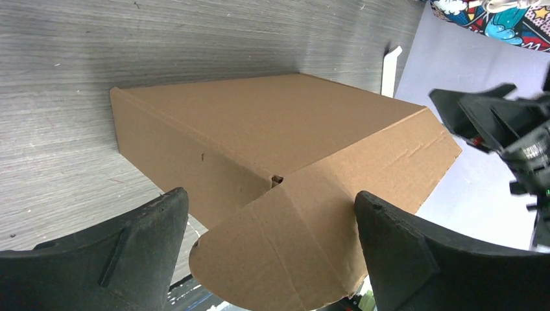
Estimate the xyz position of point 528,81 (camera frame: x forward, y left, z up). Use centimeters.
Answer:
(62.8, -57.4, 17.2)

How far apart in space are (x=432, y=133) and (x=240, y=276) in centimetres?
24.5

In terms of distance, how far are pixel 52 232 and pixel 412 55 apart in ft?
2.724

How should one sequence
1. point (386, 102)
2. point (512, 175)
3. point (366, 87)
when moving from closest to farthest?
1. point (386, 102)
2. point (366, 87)
3. point (512, 175)

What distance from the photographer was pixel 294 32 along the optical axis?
1.212 feet

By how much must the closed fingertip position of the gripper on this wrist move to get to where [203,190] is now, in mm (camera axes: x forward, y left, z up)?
(32, 44, -4)

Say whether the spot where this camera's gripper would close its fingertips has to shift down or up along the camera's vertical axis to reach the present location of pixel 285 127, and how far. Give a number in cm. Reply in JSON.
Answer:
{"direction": "up", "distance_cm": 3.8}

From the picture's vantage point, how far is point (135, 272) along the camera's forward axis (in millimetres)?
91

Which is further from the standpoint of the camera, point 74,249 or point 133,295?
point 133,295

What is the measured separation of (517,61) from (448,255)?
31.41 inches

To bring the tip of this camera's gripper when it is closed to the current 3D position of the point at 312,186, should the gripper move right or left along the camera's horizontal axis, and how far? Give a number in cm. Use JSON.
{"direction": "right", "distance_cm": 2.2}

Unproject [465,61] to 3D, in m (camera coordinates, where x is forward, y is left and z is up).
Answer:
(0.686, -0.471, 0.238)

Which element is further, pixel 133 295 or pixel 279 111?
pixel 279 111

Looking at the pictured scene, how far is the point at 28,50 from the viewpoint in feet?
0.599

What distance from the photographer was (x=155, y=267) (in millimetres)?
105

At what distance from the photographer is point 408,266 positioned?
87 mm

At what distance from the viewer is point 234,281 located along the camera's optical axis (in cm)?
11.8

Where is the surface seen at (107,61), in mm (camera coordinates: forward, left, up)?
(219, 132, 76)

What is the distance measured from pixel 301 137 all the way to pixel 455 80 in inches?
28.03

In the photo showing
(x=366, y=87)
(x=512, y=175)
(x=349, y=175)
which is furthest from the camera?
(x=512, y=175)

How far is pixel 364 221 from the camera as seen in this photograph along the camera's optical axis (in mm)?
127

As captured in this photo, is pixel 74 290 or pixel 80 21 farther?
pixel 80 21

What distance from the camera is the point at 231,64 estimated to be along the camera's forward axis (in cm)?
31.2

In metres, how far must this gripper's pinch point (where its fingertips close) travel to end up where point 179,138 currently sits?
0.072

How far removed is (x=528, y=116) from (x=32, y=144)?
49.4cm

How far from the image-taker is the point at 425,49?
72.8 centimetres
